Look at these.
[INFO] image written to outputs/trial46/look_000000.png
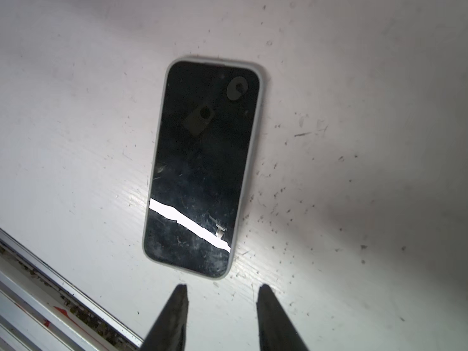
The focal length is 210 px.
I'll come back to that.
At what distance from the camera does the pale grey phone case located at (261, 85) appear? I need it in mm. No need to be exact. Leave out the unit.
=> 148
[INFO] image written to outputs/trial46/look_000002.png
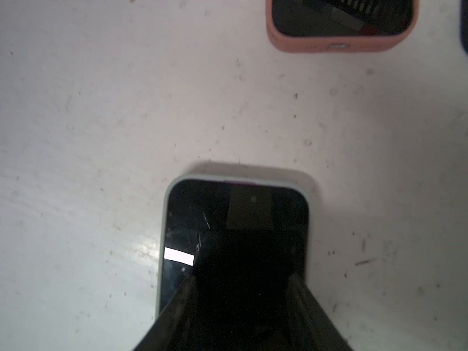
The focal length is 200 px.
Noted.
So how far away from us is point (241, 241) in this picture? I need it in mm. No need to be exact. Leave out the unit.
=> 91
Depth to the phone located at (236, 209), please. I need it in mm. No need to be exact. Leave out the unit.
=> 90
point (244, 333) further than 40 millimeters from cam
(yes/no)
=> yes
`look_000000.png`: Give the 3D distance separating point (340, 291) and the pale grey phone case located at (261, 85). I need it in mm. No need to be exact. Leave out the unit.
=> 149
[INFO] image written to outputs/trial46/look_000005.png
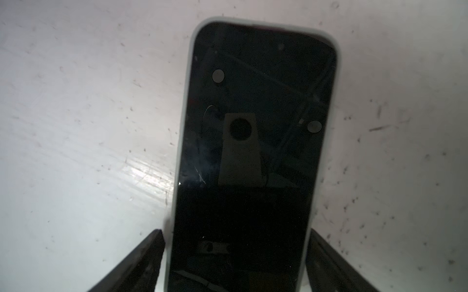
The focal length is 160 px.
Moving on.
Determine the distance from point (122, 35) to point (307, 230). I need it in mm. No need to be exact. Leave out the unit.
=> 141
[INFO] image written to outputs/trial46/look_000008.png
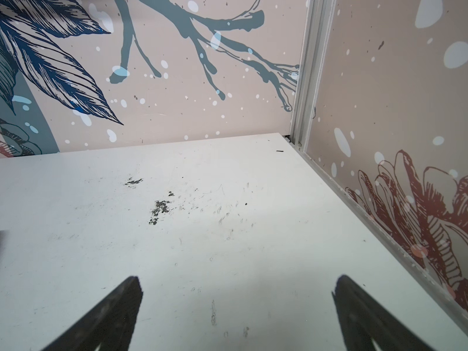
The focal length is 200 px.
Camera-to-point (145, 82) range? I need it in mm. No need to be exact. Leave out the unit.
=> 417
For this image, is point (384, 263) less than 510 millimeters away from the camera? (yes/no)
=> yes
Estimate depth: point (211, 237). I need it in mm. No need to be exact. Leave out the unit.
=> 257
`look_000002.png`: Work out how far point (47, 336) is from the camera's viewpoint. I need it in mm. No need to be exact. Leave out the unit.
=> 107
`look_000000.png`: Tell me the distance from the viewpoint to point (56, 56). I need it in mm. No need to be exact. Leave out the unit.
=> 178
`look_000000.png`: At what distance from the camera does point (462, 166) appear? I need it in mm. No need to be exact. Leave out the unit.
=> 146
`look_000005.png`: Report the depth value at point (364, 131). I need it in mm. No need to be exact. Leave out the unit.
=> 92
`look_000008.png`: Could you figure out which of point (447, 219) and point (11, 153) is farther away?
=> point (11, 153)
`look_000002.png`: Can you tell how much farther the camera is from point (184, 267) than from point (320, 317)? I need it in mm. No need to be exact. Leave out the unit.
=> 27
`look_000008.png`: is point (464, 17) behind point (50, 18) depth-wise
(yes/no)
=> no
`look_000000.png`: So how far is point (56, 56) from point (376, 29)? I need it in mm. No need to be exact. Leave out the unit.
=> 254
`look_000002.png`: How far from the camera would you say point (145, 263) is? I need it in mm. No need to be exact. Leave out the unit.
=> 103
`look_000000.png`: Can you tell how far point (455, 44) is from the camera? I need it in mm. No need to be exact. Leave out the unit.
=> 142
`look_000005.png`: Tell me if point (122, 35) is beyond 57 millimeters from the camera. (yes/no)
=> yes
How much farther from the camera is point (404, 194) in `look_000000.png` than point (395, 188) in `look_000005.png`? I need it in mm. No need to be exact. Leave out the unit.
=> 57
